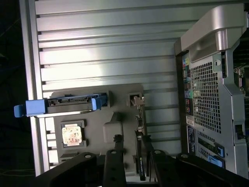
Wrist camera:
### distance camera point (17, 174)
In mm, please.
approx. 1222 millimetres

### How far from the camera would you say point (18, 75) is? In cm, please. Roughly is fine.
approx. 119 centimetres

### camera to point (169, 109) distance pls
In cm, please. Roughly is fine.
approx. 37 centimetres

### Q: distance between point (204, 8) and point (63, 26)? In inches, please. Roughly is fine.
approx. 13 inches

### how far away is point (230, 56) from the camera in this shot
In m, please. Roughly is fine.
approx. 0.21 metres

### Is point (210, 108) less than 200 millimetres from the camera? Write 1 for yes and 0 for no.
0

